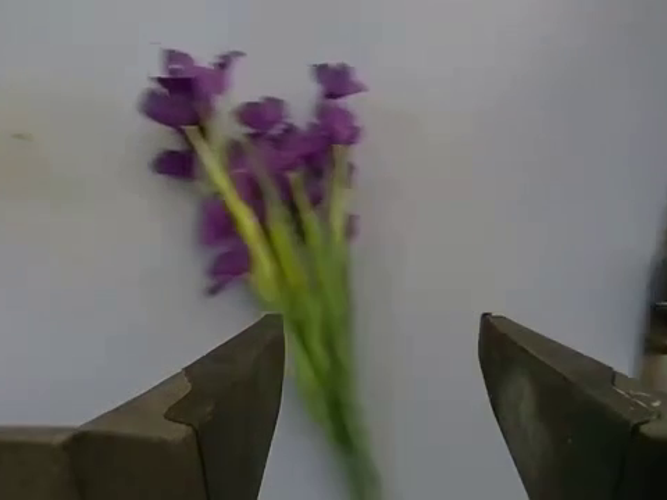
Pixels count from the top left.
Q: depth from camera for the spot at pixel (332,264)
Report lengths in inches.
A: 8.9 in
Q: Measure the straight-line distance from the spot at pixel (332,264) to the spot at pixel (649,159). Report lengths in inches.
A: 11.2 in
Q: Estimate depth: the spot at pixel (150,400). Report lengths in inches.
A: 2.6 in
